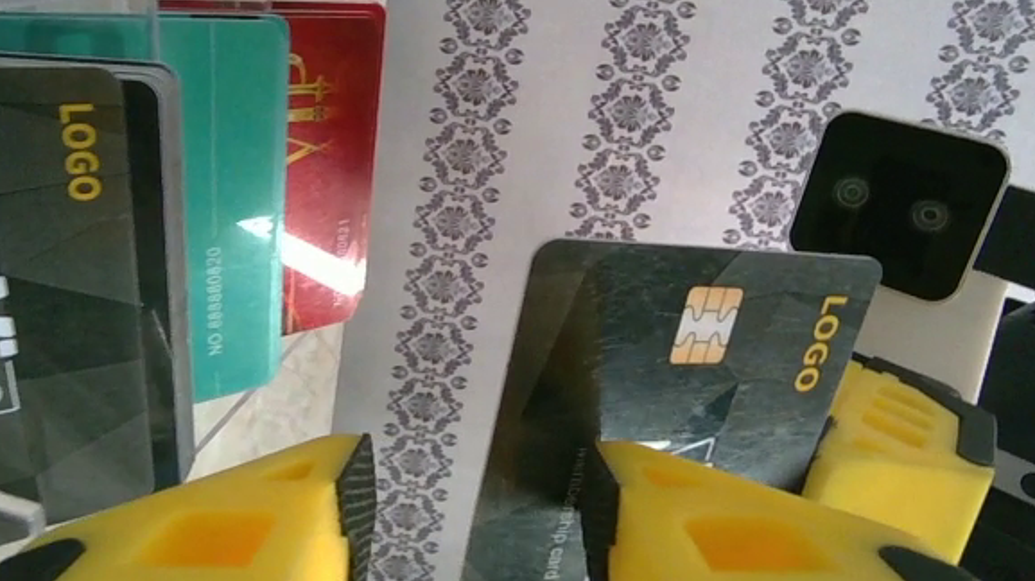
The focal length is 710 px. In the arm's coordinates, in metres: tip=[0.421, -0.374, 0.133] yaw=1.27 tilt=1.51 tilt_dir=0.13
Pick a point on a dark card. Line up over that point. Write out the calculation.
Dark card: pixel (698, 352)
Going straight down, the gripper lands at: (480, 471)
Gap right in the picture ≈ 0.019 m
Gap up in the picture ≈ -0.005 m (as if seen from straight overhead; perspective puts the point's pixel above the landing spot)
Picture right, in the arm's axes = (cos(yaw), sin(yaw)) = (cos(1.27), sin(1.27)) = (0.296, 0.955)
Picture up, in the arm's axes = (-sin(yaw), cos(yaw)) = (-0.955, 0.296)
Move = gap right * picture right + gap up * picture up = 0.019 * (0.296, 0.955) + (-0.005) * (-0.955, 0.296) = (0.010, 0.017) m
Target = tip + move = (0.421, -0.374) + (0.010, 0.017) = (0.431, -0.357) m
Length of the move = sqrt(0.010^2 + 0.017^2) = 0.01972 m
Lined up before moving (within 0.02 m)? 0.01972 < 0.02, so yes
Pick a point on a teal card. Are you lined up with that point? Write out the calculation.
Teal card: pixel (228, 60)
Going straight down, the gripper lands at: (480, 471)
Gap right in the picture ≈ 0.054 m (as if seen from straight overhead; perspective puts the point's pixel left of the landing spot)
Gap up in the picture ≈ -0.036 m (as if seen from straight overhead; perspective puts the point's pixel above the landing spot)
Picture right, in the arm's axes = (cos(yaw), sin(yaw)) = (cos(1.27), sin(1.27)) = (0.296, 0.955)
Picture up, in the arm's axes = (-sin(yaw), cos(yaw)) = (-0.955, 0.296)
Move = gap right * picture right + gap up * picture up = 0.054 * (0.296, 0.955) + (-0.036) * (-0.955, 0.296) = (0.050, 0.041) m
Target = tip + move = (0.421, -0.374) + (0.050, 0.041) = (0.471, -0.333) m
Length of the move = sqrt(0.050^2 + 0.041^2) = 0.065 m
Lined up (within 0.02 m)? 0.065 >= 0.02, so no
